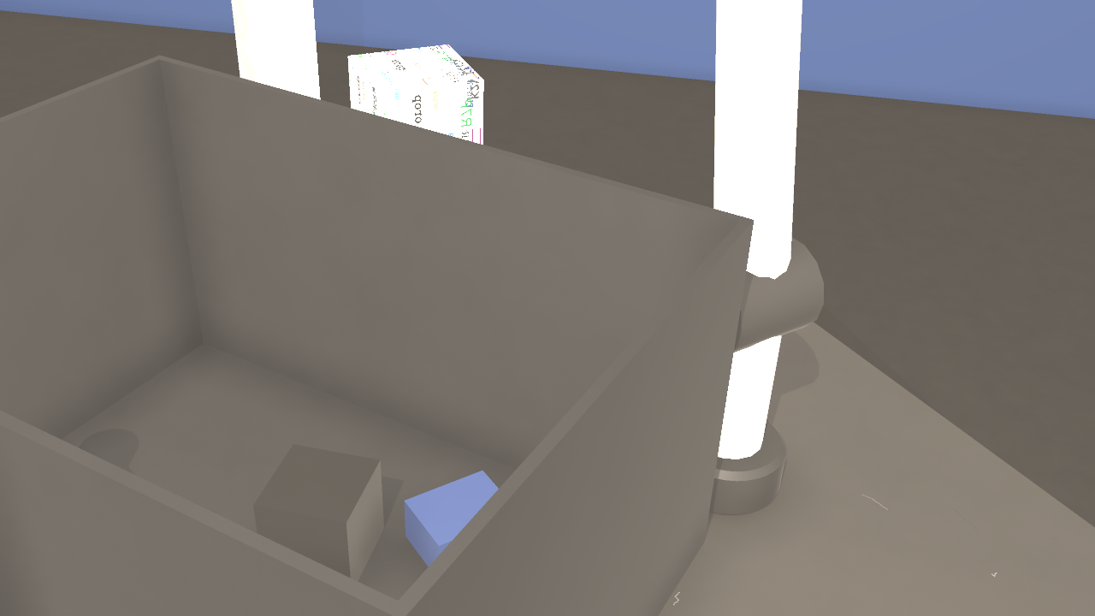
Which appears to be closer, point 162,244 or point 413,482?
point 413,482

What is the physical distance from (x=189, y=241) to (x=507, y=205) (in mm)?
274

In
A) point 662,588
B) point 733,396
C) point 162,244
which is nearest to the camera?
point 662,588

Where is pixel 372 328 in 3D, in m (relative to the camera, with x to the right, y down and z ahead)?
(-0.113, 0.014, 0.732)

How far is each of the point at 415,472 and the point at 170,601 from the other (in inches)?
12.48

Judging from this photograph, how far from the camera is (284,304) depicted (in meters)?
0.764

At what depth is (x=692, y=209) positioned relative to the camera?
571mm

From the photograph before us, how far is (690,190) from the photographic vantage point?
2933 millimetres

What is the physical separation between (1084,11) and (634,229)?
3.189m

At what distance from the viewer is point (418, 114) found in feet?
2.427

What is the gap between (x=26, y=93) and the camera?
3.298 metres

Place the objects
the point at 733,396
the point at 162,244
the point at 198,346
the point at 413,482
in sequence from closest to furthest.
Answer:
the point at 733,396 < the point at 413,482 < the point at 162,244 < the point at 198,346

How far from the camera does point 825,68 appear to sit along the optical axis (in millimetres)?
3501

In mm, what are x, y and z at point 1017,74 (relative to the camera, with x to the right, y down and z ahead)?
(1415, -704, 3410)

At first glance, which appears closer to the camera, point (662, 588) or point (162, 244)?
point (662, 588)

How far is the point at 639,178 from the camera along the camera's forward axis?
298.1cm

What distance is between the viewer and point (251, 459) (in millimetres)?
725

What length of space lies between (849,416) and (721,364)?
23.8 centimetres

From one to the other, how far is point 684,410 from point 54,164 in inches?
15.64

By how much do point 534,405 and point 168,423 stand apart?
25.1cm

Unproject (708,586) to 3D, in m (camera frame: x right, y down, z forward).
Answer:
(0.093, 0.160, 0.652)

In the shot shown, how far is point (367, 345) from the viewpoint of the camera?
2.433ft

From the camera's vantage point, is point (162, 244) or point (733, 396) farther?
point (162, 244)
